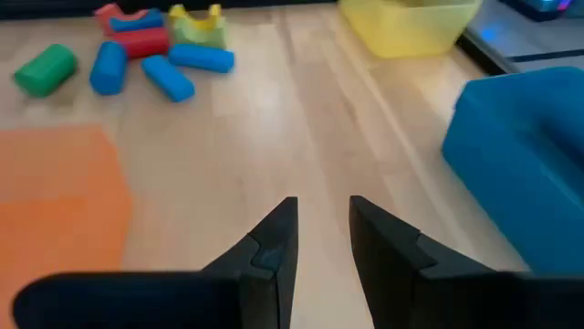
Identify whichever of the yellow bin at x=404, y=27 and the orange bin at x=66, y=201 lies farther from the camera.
The yellow bin
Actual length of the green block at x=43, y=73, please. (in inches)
2.5 inches
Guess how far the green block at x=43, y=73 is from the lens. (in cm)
30.6 centimetres
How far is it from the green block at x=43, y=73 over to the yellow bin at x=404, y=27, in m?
0.401 metres
